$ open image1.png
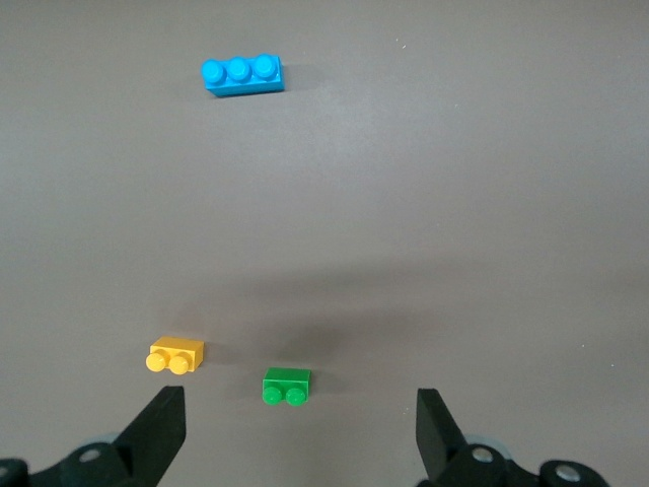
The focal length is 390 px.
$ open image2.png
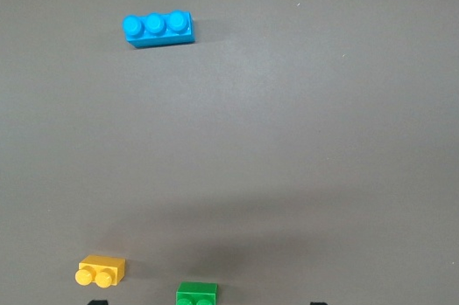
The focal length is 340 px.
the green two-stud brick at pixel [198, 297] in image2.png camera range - 53.8 centimetres
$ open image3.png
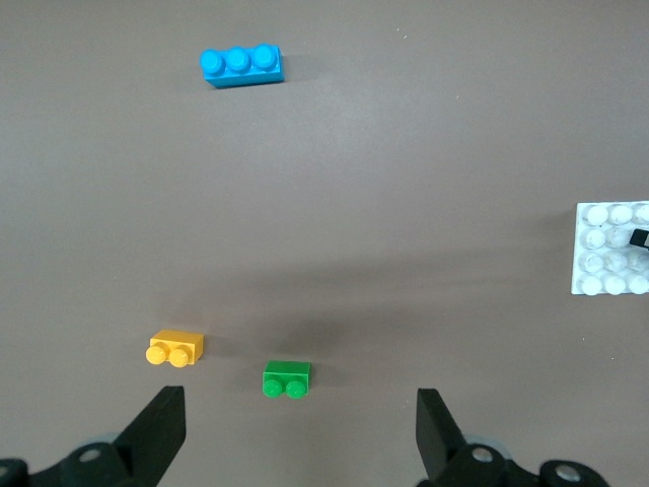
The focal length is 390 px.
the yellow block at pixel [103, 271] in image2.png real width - 7.3 centimetres
